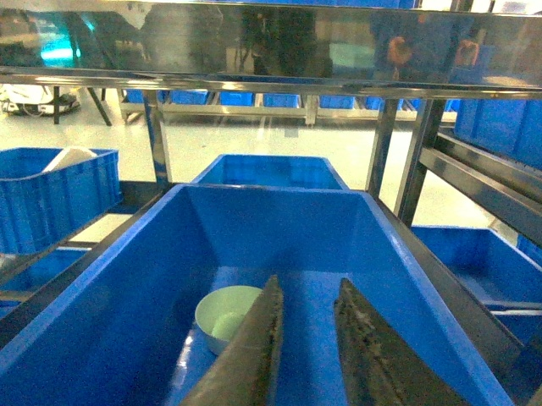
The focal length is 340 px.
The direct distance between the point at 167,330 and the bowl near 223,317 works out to 8 cm.
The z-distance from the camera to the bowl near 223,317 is 52 cm.
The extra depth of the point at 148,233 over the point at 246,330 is 38 cm.
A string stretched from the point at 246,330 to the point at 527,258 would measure 133 cm.
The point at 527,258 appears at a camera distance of 111 cm.
